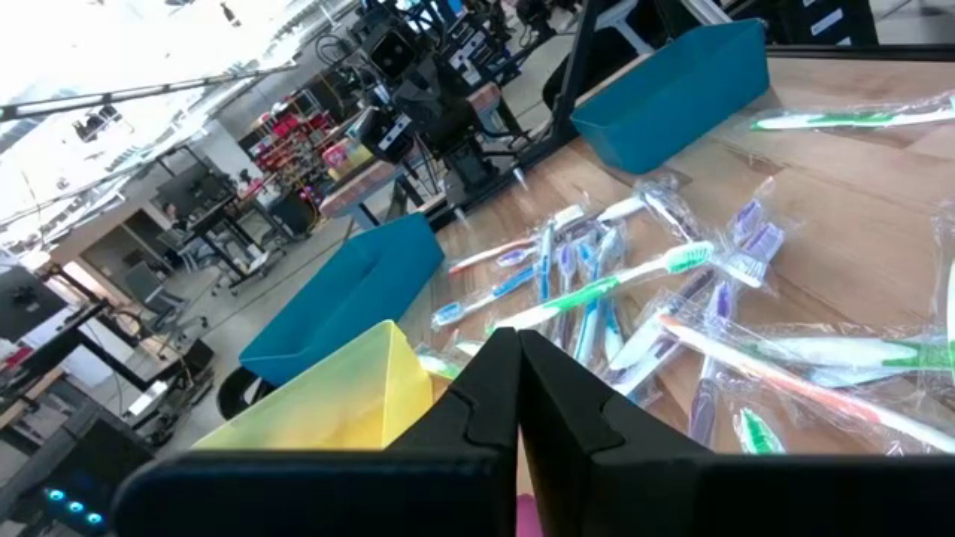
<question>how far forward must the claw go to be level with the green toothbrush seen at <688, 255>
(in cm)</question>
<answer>22.6 cm.</answer>
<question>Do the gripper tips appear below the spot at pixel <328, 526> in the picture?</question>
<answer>No.</answer>
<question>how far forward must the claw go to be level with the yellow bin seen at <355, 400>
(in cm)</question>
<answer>30.7 cm.</answer>
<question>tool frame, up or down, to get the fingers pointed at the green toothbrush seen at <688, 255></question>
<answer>Down.</answer>
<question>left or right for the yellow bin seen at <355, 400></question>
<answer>Left.</answer>
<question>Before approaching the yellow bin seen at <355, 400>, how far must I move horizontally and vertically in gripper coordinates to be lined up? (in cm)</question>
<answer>Left by 13.4 cm, down by 22.5 cm.</answer>
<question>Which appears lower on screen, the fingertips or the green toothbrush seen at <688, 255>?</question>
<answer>The fingertips.</answer>
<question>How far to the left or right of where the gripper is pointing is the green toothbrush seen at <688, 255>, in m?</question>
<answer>Right by 0.135 m.</answer>
